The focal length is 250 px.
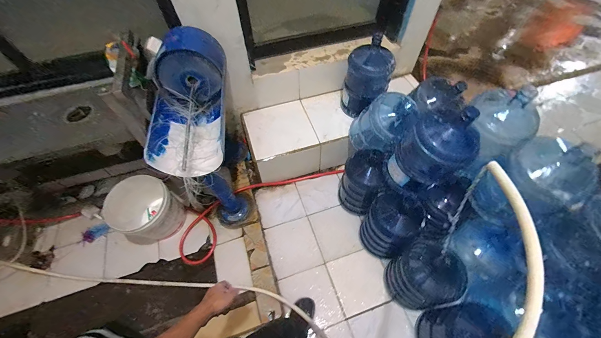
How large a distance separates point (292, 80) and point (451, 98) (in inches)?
35.58

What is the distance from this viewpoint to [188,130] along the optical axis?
3.508ft

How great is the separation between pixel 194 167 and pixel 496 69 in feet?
8.38

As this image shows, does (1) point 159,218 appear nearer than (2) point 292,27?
Yes

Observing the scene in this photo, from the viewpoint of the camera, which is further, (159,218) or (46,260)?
(46,260)

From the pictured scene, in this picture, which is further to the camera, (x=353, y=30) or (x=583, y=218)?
(x=353, y=30)

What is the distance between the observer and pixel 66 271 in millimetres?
1455

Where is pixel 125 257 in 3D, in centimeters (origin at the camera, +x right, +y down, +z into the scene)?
(-102.5, 51.9, 148.6)

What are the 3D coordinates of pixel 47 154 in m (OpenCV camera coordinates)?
(-1.051, -0.059, 1.056)

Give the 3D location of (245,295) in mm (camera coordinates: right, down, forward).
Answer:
(-290, 665, 1333)

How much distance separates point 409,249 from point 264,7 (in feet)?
4.85

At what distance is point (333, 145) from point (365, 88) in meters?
0.39

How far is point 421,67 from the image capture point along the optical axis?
2.21 metres

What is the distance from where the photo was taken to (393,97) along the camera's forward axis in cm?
127.3

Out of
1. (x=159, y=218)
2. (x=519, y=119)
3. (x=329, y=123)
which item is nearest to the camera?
(x=519, y=119)

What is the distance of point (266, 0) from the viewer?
138.0cm

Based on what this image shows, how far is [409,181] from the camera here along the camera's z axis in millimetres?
1181

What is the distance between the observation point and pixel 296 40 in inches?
64.43

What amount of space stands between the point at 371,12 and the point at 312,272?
64.83 inches

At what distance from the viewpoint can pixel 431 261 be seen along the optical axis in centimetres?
114.4

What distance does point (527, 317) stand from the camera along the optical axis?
1.150ft

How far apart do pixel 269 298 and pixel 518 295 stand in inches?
42.20

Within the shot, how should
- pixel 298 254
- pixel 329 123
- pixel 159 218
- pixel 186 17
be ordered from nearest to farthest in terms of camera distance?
pixel 186 17 < pixel 159 218 < pixel 298 254 < pixel 329 123
